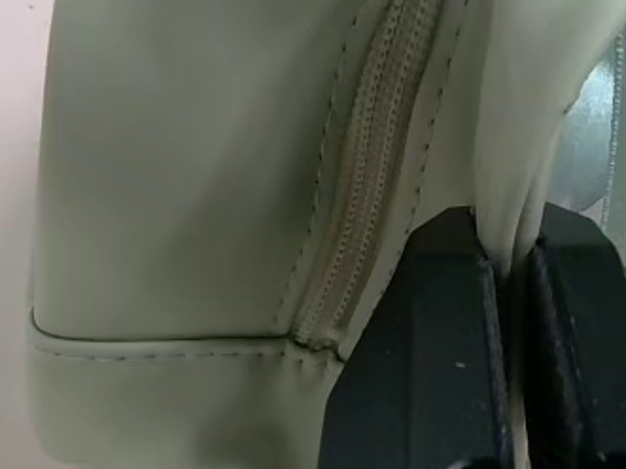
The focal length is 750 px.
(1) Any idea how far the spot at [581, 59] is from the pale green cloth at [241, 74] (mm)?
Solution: 43
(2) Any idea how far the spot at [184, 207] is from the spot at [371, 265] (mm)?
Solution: 28
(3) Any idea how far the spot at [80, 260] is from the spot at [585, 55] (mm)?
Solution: 75
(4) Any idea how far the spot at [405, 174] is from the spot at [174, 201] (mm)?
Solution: 32
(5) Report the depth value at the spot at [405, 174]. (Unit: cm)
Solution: 10.3
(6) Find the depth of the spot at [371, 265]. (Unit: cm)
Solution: 11.0
